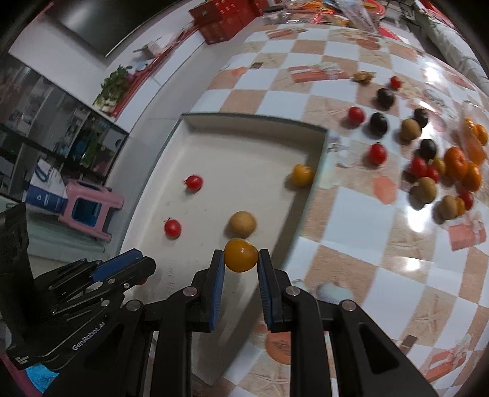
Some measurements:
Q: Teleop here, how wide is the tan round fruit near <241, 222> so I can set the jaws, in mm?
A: Around 24 millimeters across.
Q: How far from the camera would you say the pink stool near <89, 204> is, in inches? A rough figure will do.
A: Looks like 44 inches.
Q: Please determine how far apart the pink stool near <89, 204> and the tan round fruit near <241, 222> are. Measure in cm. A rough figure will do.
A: It's about 150 centimeters.
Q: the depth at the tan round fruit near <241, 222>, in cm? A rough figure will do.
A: Maybe 17 centimeters.
